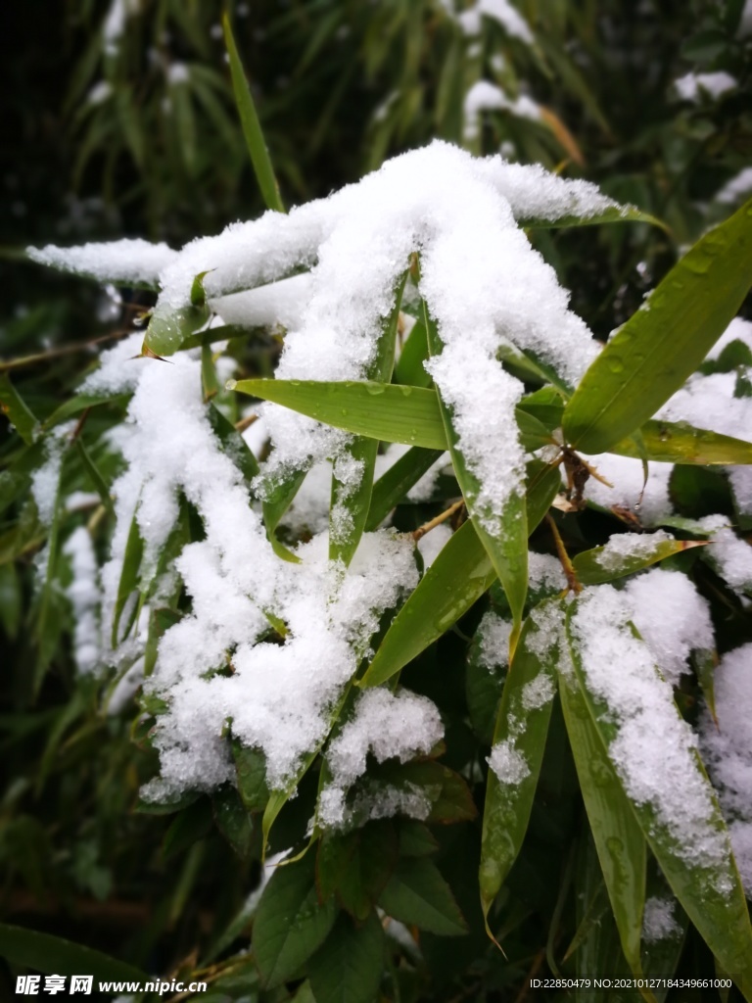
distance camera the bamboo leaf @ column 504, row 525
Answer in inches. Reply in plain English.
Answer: In this image, the depth of the bamboo leaf @ column 504, row 525 is roughly 8.3 inches.
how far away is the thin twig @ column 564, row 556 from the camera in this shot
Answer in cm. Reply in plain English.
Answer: The camera is separated from the thin twig @ column 564, row 556 by 24.3 centimetres.
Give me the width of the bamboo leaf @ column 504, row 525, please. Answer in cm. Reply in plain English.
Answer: The width across the bamboo leaf @ column 504, row 525 works out to 1.3 centimetres.
